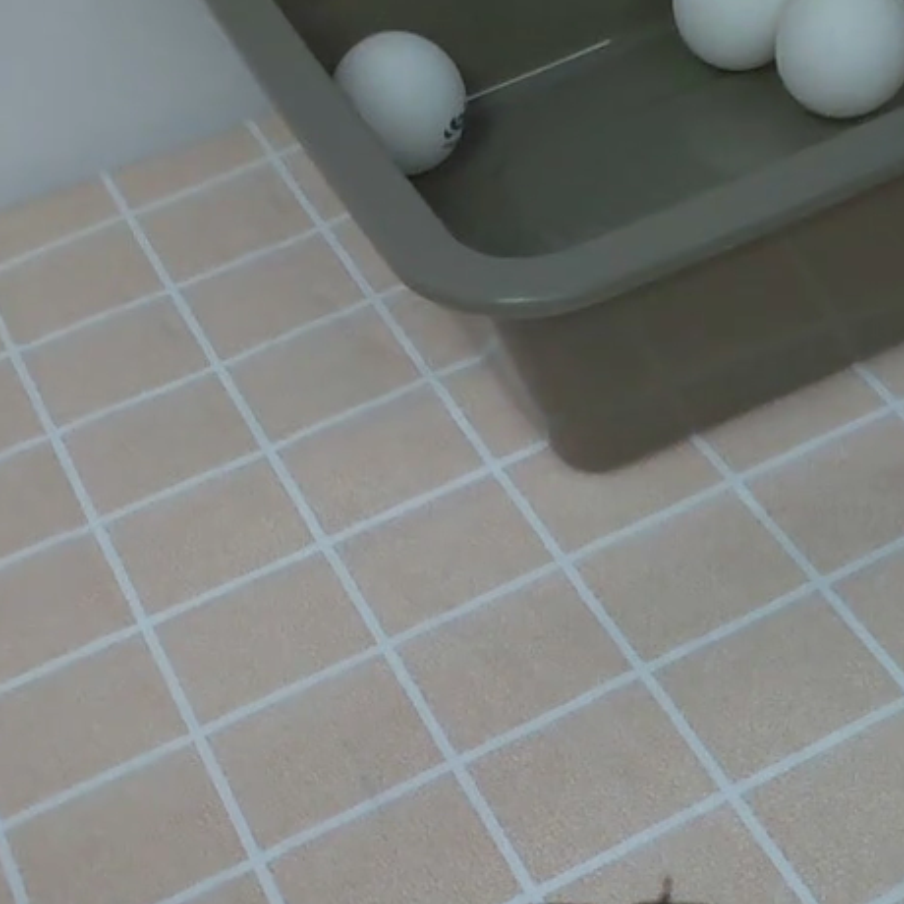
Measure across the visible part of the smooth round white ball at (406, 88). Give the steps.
Physical size ≈ 3.8 cm
Endpoints: (369, 37), (451, 150)
Size in pixels = √((451 - 369)² + (150 - 37)²) = 140 px
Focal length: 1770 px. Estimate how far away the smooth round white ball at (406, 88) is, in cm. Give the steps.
Distance = focal length · physical size / size in pixels = 1770 · 3.8 / 140 = 48.0 cm
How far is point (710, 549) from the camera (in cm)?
41.9
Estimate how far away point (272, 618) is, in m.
0.421
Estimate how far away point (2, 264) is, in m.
0.520
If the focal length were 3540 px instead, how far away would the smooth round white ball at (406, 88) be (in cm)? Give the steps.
Distance = focal length · physical size / size in pixels = 3540 · 3.8 / 140 = 96.1 cm
